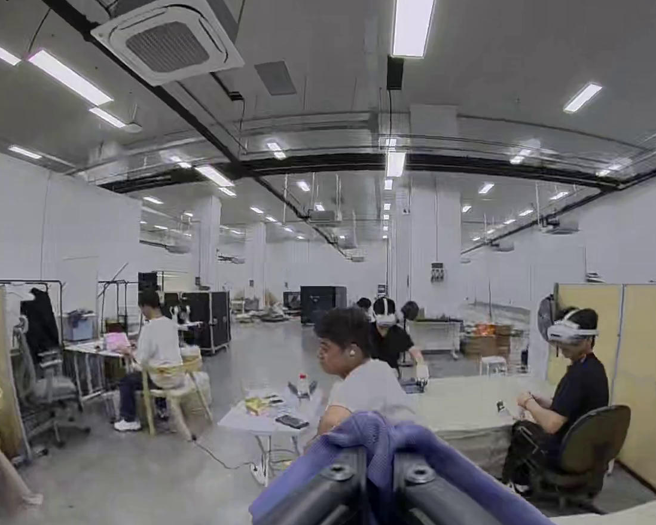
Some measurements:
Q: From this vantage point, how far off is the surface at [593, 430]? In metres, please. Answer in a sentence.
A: I'd estimate 1.06m.
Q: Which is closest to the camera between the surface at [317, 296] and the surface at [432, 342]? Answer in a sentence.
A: The surface at [432, 342] is closer to the camera.
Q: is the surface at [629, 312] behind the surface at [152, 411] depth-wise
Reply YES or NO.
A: NO
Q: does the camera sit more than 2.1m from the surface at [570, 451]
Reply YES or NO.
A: NO
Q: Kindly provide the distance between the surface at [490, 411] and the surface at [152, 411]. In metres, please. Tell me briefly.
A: Approximately 3.01m.
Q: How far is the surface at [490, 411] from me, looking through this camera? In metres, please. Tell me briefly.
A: About 1.92m from the camera.
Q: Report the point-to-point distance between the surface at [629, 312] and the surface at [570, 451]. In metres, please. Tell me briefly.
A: About 1.37m.
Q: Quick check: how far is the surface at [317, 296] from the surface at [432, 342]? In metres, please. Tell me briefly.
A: Somewhere around 2.80m.
